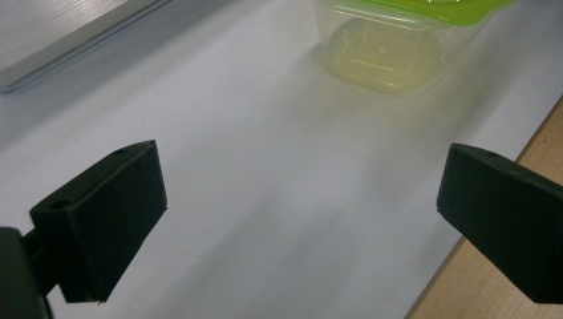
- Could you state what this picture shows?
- The picture shows an open gripper above a pale surface, with a green-lidded clear container and a silvery object near the upper edge.
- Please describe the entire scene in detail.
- Two dark gripper fingers extend inward from the left and right sides over a pale, mostly empty surface. A clear plastic container with a green lid is partly visible at the top, and part of a silvery, flat-sided object appears in the upper left corner. A light brown, wood-like surface is visible along the right side.
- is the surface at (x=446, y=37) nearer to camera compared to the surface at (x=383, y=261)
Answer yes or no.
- no
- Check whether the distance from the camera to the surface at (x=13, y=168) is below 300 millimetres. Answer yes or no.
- yes
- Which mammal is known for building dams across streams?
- The beaver
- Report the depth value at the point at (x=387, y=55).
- 181 millimetres
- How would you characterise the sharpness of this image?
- Slightly soft and grainy
